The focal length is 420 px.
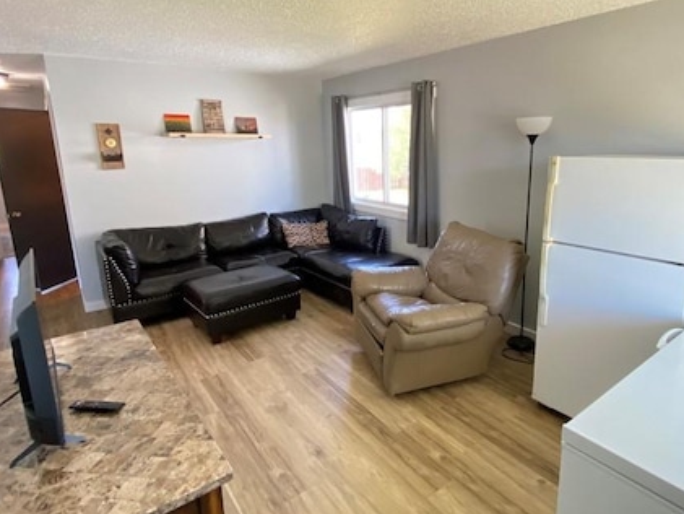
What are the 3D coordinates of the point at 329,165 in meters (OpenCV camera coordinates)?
(-0.13, -1.26, 5.60)

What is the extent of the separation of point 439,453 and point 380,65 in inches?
146

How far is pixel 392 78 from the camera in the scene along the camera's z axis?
422cm

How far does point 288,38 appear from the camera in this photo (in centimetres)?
315

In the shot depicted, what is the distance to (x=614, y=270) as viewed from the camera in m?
1.97

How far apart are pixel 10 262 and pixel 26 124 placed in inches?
97.3

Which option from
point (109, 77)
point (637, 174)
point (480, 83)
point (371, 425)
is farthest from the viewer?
point (109, 77)

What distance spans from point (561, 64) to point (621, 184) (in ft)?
4.33

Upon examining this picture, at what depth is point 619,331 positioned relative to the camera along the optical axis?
2012 millimetres

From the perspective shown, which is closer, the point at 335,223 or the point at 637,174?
the point at 637,174

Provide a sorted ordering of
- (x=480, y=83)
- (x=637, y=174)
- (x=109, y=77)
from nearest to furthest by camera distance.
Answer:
(x=637, y=174), (x=480, y=83), (x=109, y=77)

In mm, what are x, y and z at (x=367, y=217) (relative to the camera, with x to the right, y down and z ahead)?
(341, -483, 4855)

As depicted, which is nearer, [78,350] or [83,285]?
[78,350]

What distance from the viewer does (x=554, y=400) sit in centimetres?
238

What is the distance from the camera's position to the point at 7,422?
4.66 feet

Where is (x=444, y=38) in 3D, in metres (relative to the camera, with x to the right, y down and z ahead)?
(0.82, -1.73, 3.12)

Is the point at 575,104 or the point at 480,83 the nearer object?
the point at 575,104

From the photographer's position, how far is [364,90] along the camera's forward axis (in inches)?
183

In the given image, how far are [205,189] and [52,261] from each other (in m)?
2.20

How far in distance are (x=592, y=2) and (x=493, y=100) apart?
1.05 metres

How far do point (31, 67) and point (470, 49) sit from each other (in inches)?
168

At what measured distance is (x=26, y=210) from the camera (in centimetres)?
533

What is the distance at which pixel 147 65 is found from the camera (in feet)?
14.0
